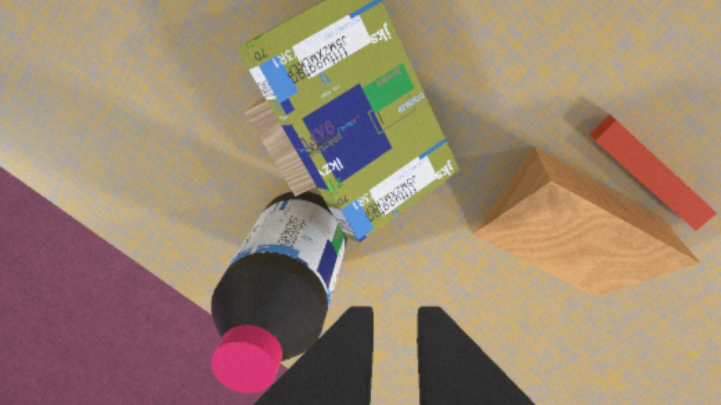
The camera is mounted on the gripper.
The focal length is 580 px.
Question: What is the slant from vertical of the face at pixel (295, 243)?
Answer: 0°

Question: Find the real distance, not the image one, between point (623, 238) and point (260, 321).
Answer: 20.3 cm

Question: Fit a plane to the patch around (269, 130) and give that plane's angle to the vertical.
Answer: 90°

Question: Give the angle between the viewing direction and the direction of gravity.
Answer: 24°

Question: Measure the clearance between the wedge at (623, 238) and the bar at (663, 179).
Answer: 0.8 cm

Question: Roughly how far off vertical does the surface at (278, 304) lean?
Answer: 31°

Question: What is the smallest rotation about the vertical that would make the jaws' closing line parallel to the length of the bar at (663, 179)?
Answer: 39°

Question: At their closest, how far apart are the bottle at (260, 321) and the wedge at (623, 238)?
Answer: 8.4 cm

